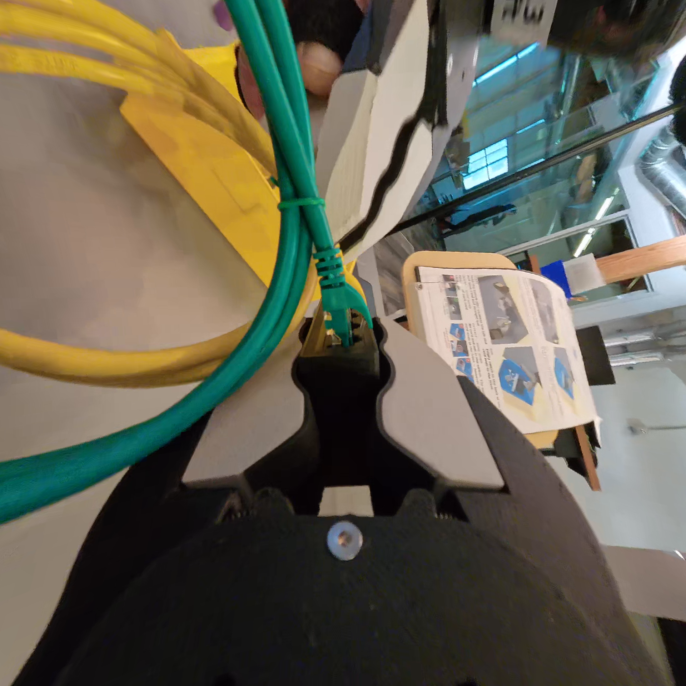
(1) Quick one: the point at <607, 519> or the point at <614, 45>, which is farther out from the camera?
Solution: point at <607, 519>
(2) Depth of the point at <567, 110> minus depth of the point at <131, 135>? (in metres)
Solution: 3.955
(3) Determine whether the point at <468, 272> is positioned farther from the camera than the point at <597, 239>.
Solution: No
(4) What's the z-distance of the point at <96, 413> from the camera? (in metres)
Solution: 0.219
(5) Length of the straight line joining the point at <567, 110> and the point at <468, 272>? (in metres)
Solution: 5.869
(6) I'm wondering how far the point at <597, 239> is from the point at <96, 413>. (in metres)
Solution: 5.354
(7) Give the 3D distance separating the point at <607, 519> and the point at <614, 45>. (in metres)
Solution: 5.215
